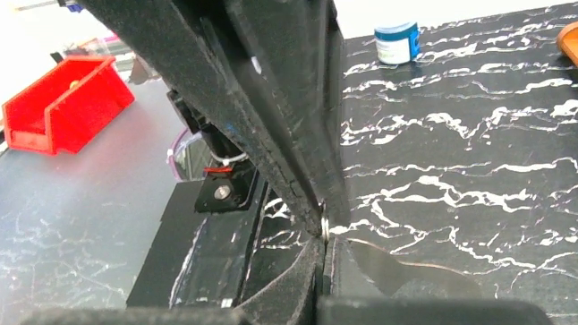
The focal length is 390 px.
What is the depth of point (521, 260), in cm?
33.9
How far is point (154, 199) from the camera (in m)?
0.494
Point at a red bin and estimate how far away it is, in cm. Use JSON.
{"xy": [63, 108], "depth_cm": 57.3}
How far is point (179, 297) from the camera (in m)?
0.387
